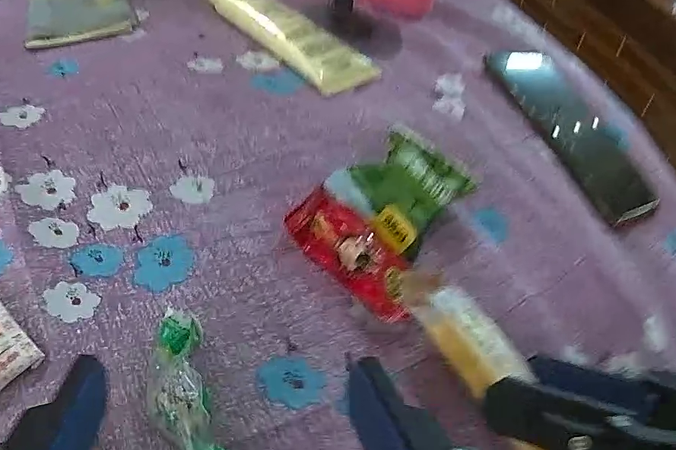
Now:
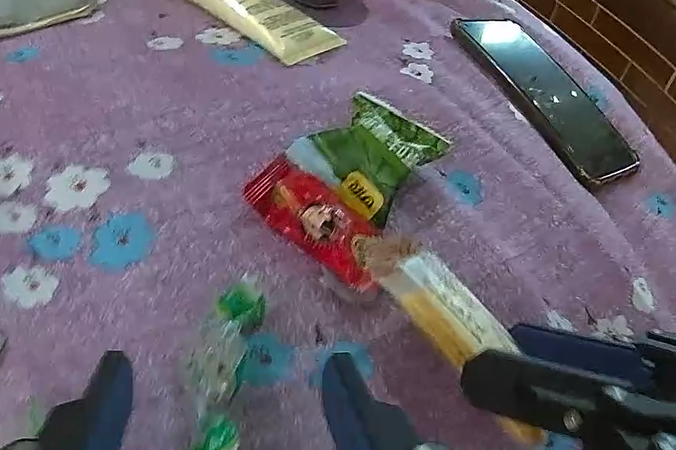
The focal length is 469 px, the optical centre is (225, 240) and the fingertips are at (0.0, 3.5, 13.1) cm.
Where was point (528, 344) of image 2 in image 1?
[545, 374]
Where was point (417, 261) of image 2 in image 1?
[445, 294]
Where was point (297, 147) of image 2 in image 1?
[335, 179]
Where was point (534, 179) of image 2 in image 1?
[556, 217]
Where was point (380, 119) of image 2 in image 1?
[415, 157]
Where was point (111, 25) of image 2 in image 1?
[152, 43]
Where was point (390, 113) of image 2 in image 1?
[424, 151]
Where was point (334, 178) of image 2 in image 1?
[370, 211]
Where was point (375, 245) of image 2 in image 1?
[406, 277]
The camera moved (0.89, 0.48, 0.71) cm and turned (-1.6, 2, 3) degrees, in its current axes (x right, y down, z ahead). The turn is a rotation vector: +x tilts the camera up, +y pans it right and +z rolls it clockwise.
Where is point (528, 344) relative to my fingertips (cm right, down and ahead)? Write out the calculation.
Match in image 1: (545, 374)
Lens distortion: too large to triangulate
Depth ≈ 13.8 cm
Right of the camera ≈ 10.8 cm
Down from the camera ≈ 3.7 cm
From the fingertips = (right, down, depth) - fingertips = (10.8, 3.7, 13.8) - (0.0, 3.5, 13.1) = (10.8, 0.2, 0.7) cm
Is that point where the fingertips would close? no
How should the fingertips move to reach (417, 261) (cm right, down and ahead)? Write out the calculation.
Match in image 1: (445, 294)
Lens distortion: too large to triangulate
Depth ≈ 15.1 cm
Right of the camera ≈ 6.5 cm
Down from the camera ≈ 0.7 cm
From the fingertips = (right, down, depth) - fingertips = (6.5, 0.7, 15.1) - (0.0, 3.5, 13.1) = (6.5, -2.8, 2.0) cm
Is that point where the fingertips would close? no
